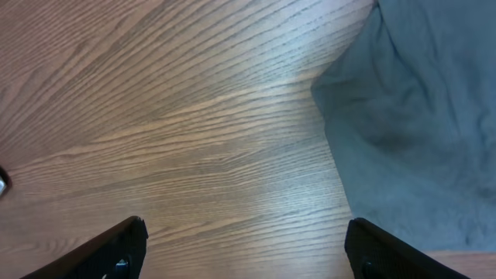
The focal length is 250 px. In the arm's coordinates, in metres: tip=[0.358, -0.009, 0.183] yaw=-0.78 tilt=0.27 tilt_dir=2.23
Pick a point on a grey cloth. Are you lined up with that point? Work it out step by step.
Grey cloth: pixel (404, 92)
Going straight down, the gripper lands at: (294, 104)
Error right in the picture ≈ 0.095 m
Error up in the picture ≈ 0.022 m
Picture right, in the arm's axes = (cos(yaw), sin(yaw)) = (cos(-0.78), sin(-0.78)) = (0.711, -0.703)
Picture up, in the arm's axes = (-sin(yaw), cos(yaw)) = (0.703, 0.711)
Move = error right × picture right + error up × picture up = 0.095 × (0.711, -0.703) + 0.022 × (0.703, 0.711) = (0.083, -0.051) m
New position = tip + move = (0.358, -0.009) + (0.083, -0.051) = (0.441, -0.060) m
Length of the move = √(0.083² + (-0.051)²) = 0.097 m
Lined up (within 0.02 m)? 0.097 ≥ 0.02, so no
